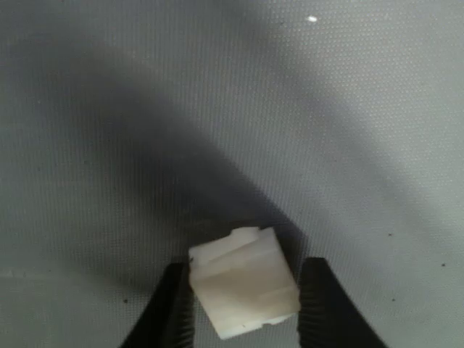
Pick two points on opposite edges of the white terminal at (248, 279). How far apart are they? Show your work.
Physical size: about 2.5 cm
Opposite edges: (199, 300), (287, 263)
Apparent size = sqrt((287 - 199)^2 + (300 - 263)^2) = 95 px
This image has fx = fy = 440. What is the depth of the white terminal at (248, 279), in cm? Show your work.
Depth = focal length * physical size / apparent size = 440 * 2.5 / 95 = 11.6 cm
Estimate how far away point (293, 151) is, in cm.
11.5
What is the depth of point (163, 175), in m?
0.12
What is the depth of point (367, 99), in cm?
11.1
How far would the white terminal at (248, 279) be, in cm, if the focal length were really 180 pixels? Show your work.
Depth = focal length * physical size / apparent size = 180 * 2.5 / 95 = 4.7 cm
